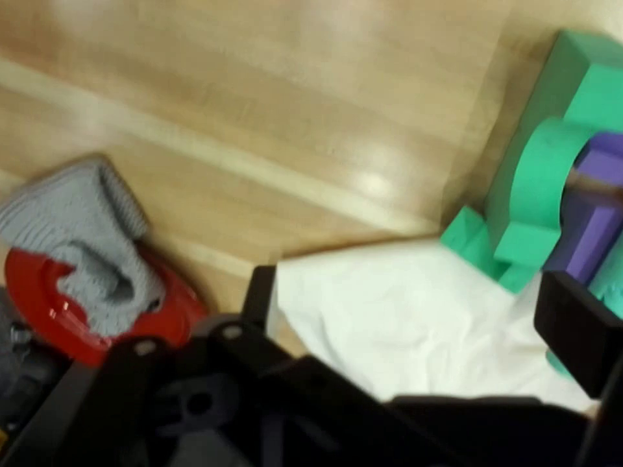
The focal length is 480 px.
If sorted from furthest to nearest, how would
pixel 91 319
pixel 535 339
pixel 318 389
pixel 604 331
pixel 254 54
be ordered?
pixel 91 319, pixel 535 339, pixel 254 54, pixel 604 331, pixel 318 389

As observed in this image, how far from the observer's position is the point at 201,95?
1.366ft

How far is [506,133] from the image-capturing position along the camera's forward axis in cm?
37.8

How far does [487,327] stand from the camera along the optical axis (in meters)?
0.464

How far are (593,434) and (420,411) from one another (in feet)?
0.095

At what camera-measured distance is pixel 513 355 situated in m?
0.482

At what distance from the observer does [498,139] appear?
382mm

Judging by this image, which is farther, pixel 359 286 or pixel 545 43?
pixel 359 286

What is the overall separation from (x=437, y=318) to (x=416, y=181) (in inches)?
5.41

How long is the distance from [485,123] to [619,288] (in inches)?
6.26

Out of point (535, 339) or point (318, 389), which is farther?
point (535, 339)

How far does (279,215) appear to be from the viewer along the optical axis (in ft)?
1.504

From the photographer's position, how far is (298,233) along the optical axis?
473 mm

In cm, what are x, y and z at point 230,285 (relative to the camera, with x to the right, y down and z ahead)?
(-9.0, 5.8, 53.1)

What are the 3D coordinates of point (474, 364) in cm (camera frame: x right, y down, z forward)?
(17.2, 13.9, 49.9)

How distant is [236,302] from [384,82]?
0.977ft

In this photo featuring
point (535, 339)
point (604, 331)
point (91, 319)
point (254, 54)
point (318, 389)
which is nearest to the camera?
point (318, 389)

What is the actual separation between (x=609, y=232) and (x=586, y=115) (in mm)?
121

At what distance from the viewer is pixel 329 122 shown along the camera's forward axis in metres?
0.406

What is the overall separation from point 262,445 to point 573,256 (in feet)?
1.128

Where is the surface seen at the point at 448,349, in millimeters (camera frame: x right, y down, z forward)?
(140, 119, 484)

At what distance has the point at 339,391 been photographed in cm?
8.7

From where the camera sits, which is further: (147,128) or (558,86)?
(147,128)
